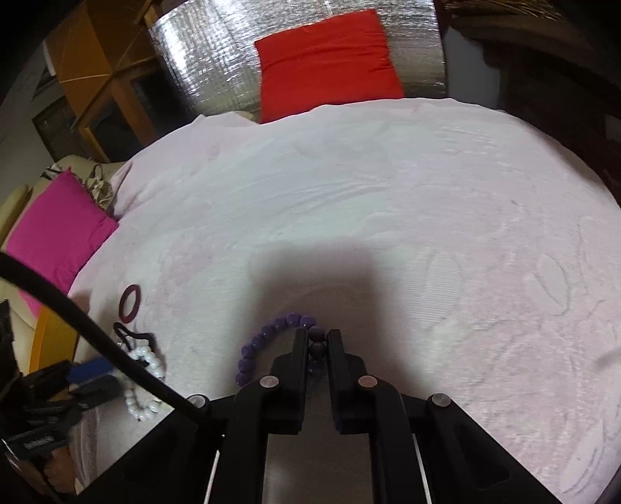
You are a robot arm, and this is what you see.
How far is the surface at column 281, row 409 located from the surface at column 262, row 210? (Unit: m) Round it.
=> 0.19
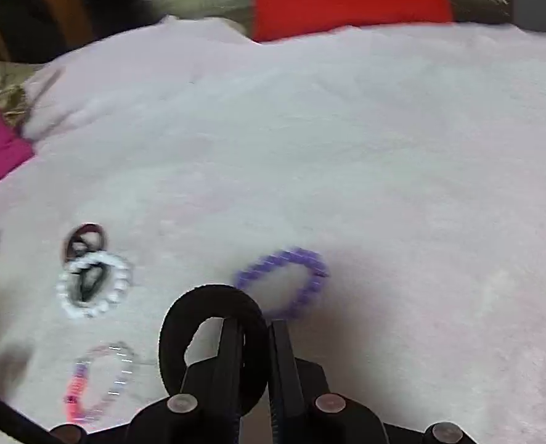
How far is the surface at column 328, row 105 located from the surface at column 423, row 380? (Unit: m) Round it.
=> 0.28
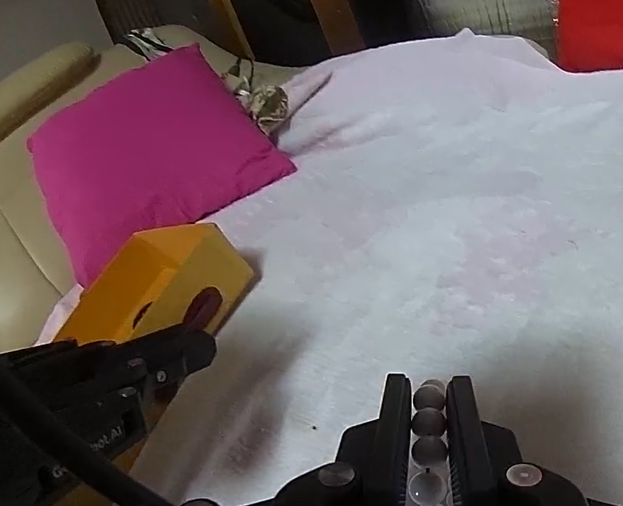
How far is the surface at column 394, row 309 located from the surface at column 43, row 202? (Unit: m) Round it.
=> 0.71
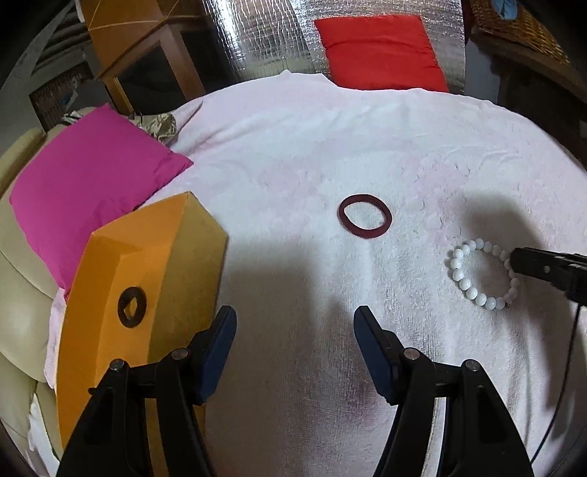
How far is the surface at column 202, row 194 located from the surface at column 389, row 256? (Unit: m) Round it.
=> 0.26
